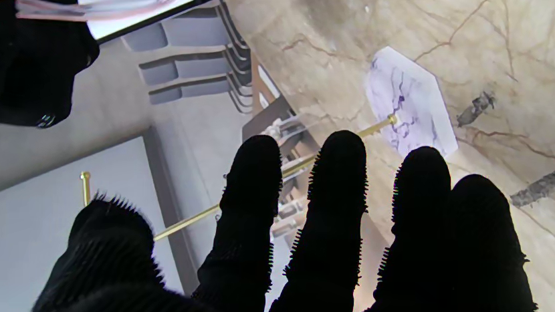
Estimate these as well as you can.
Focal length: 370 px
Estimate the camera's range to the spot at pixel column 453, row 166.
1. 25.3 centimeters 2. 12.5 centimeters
1

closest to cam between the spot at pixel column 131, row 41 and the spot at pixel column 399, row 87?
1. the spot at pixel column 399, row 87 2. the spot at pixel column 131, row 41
1

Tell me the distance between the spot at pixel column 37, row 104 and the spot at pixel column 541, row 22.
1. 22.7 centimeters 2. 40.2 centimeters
1

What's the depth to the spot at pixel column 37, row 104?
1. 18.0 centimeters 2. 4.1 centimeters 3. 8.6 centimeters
1

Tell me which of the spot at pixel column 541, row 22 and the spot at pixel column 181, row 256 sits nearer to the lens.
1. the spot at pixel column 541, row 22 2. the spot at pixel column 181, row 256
1

